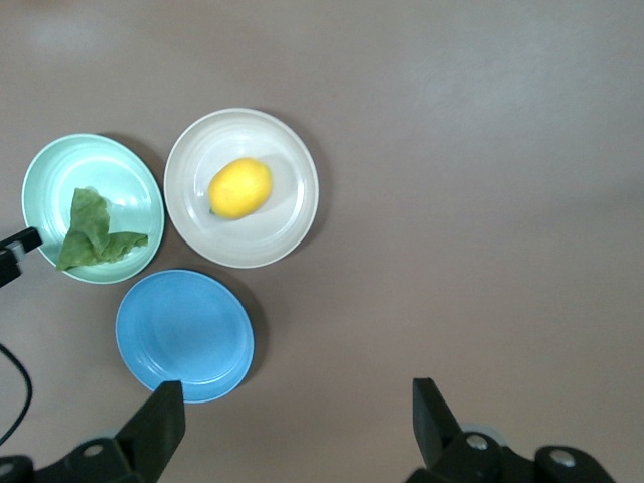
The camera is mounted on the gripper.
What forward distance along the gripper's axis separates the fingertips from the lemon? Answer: About 0.290 m.
